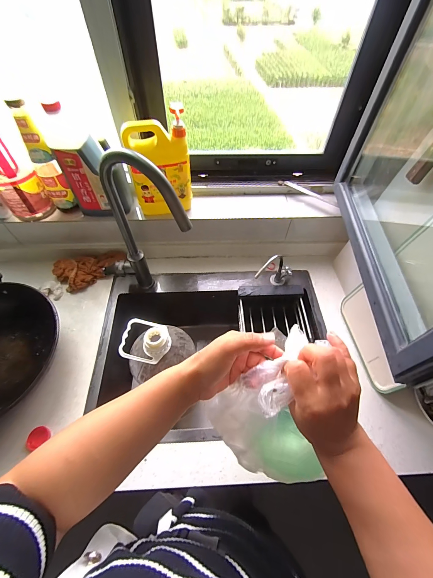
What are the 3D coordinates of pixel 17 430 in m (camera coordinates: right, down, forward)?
(-0.412, 0.293, 0.536)

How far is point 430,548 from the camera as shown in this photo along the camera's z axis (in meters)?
0.231

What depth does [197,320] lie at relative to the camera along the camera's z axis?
1129 millimetres

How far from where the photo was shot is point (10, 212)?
0.703 metres

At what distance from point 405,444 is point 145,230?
81.7 centimetres

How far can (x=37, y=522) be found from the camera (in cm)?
23.0

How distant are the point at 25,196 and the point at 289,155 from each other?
733mm

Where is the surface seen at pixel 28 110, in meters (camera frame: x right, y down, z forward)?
(-0.391, -0.371, 0.540)

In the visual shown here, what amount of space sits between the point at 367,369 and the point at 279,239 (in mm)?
425

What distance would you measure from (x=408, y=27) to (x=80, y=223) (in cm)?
84.6

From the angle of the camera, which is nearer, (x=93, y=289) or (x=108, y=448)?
(x=108, y=448)

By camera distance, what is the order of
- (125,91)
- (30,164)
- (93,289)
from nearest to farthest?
(125,91)
(30,164)
(93,289)

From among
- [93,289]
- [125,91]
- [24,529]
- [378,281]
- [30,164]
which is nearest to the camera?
[24,529]

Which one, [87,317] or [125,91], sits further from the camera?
[87,317]

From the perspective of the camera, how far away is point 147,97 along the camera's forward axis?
61.9 centimetres

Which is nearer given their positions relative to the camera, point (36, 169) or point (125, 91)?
point (125, 91)

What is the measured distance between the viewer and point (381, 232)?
1.874 ft

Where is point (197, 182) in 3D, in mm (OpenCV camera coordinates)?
(-58, -318, 777)

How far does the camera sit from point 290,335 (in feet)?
1.083

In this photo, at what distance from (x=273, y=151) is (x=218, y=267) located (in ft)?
1.266

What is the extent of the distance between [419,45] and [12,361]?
3.580 feet

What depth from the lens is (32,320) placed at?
68.1 cm

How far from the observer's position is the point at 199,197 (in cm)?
77.0
